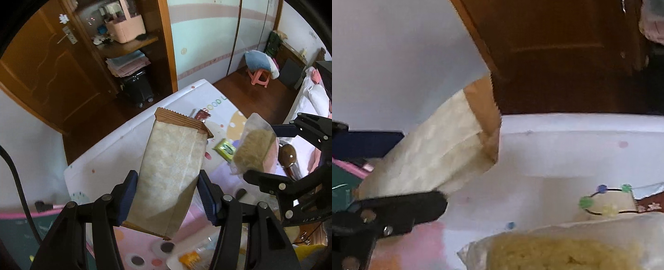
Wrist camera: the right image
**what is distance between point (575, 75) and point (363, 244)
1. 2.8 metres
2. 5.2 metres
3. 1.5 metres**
3.

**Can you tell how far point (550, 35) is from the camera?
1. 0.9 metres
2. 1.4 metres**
2.

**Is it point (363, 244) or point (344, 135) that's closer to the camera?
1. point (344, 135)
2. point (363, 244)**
2.

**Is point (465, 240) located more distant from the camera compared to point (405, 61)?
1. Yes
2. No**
2.

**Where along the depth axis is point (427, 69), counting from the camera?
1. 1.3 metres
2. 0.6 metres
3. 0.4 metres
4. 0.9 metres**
1.

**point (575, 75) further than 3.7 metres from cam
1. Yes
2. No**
2.

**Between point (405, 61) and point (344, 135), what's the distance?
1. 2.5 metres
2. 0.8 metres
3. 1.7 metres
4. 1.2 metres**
4.

